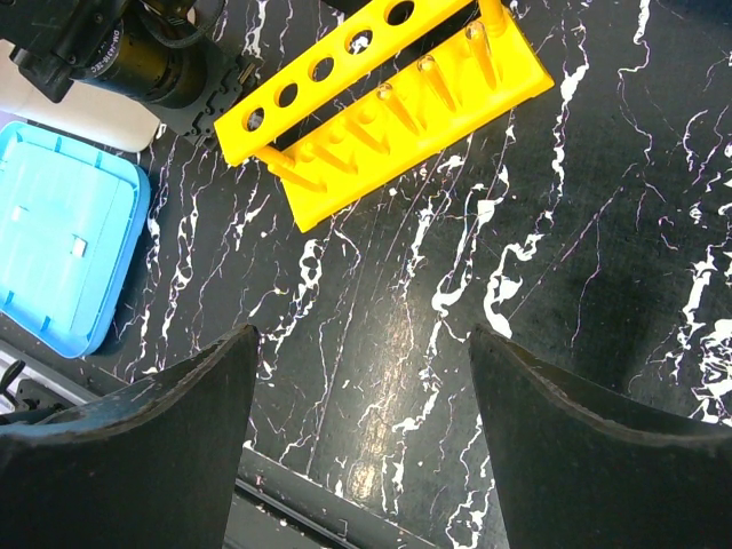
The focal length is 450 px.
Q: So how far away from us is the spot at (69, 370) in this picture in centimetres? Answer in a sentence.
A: The distance from the camera to the spot at (69, 370) is 54.6 cm.
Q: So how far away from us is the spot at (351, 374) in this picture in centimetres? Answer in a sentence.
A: The distance from the camera to the spot at (351, 374) is 37.6 cm.
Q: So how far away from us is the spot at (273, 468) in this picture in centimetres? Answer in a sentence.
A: The distance from the camera to the spot at (273, 468) is 40.4 cm.
